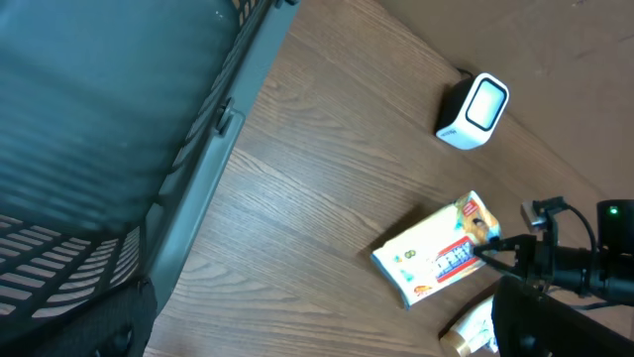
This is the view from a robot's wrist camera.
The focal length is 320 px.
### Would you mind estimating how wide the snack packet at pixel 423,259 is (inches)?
4.3

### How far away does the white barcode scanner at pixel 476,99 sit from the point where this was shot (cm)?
57.5

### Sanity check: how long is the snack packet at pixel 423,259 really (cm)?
19.4

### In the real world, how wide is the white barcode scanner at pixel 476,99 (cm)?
10.4

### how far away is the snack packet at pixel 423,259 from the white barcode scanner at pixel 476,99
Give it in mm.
300

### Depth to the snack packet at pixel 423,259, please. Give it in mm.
524

